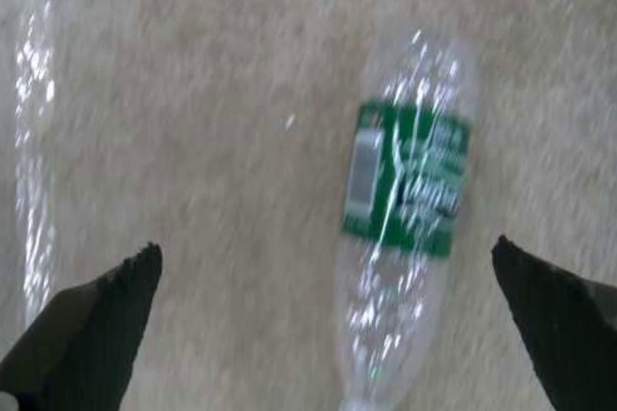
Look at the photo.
For a 90 mm opening, is the green label at pixel <409, 149> narrow enough? (yes/no)
yes
What depth does the camera see the green label at pixel <409, 149> at?
196 mm or so.
